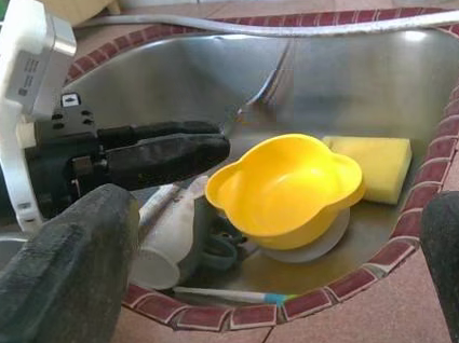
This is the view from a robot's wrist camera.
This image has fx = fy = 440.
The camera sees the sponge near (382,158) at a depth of 42.7cm.
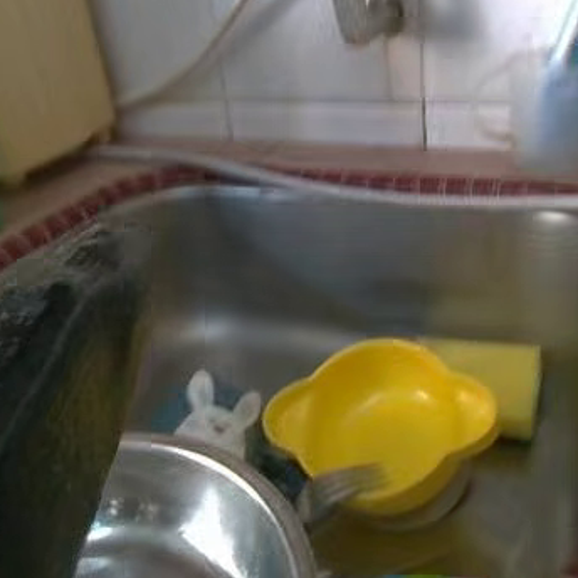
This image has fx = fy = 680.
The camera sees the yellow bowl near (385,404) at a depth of 44.7cm.
